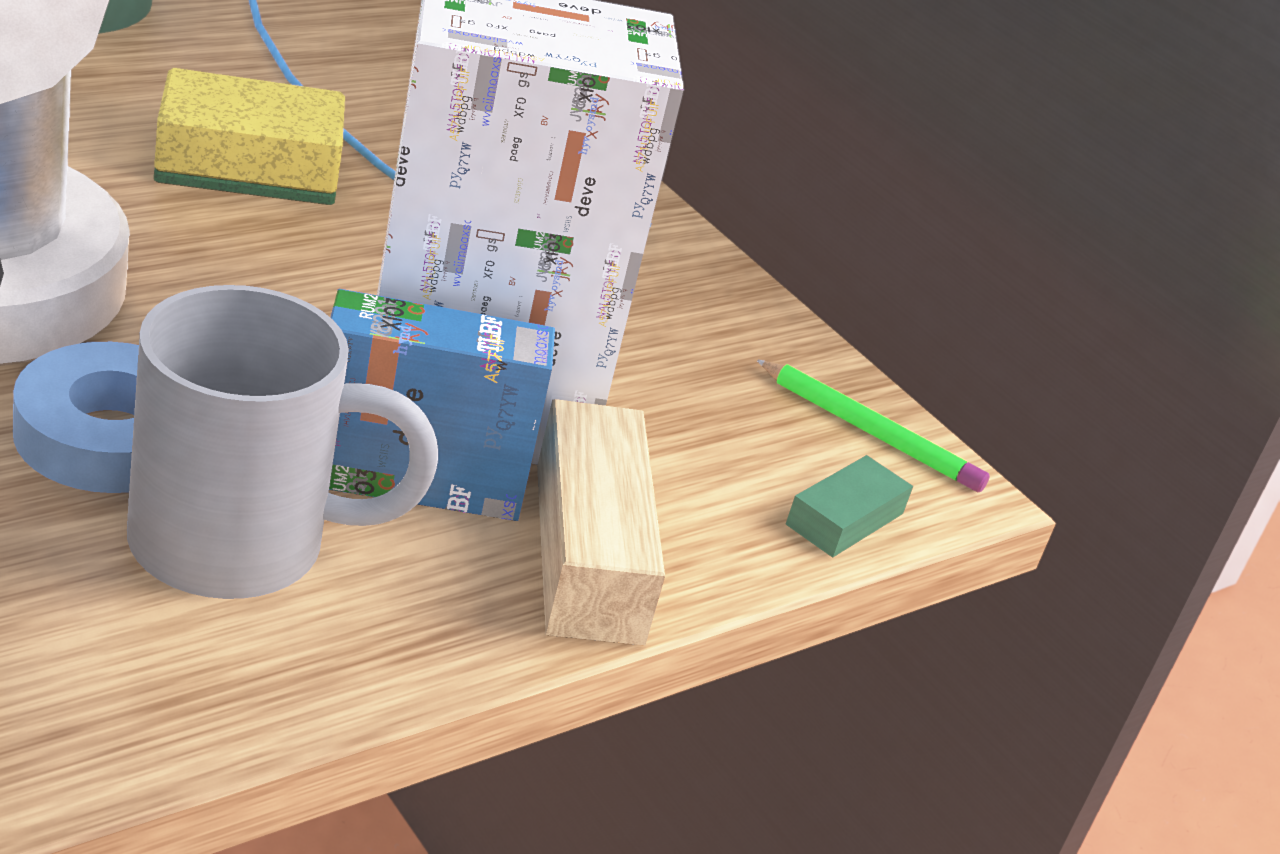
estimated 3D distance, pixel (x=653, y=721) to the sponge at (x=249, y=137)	61 centimetres
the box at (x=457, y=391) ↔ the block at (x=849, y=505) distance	17 centimetres
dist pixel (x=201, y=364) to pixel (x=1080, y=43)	47 centimetres
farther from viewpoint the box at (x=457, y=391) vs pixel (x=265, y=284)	Pixel (x=265, y=284)
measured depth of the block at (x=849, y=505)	75 centimetres
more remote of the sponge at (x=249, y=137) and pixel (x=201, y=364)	The sponge at (x=249, y=137)
